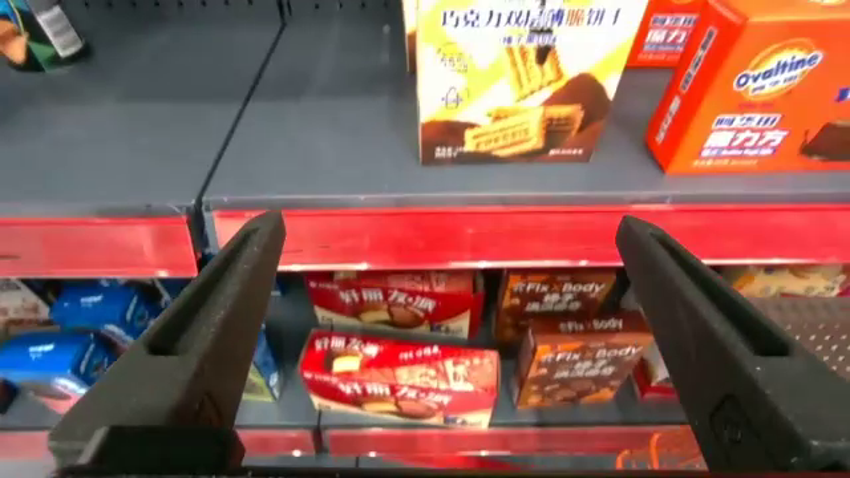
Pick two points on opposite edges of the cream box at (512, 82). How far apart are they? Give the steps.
True size ≈ 12.3 cm
Endpoints: (417, 82), (618, 82)
Size in the image = 618 - 417 = 201 px
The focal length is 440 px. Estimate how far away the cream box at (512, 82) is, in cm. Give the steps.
Distance from the camera = focal length × true size / size in the image = 440 × 12.3 / 201 = 26.9 cm
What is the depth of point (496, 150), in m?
0.297
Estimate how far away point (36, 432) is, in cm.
59.3
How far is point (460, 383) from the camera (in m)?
0.502
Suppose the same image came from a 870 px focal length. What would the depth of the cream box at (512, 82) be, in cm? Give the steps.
Distance from the camera = focal length × true size / size in the image = 870 × 12.3 / 201 = 53.2 cm
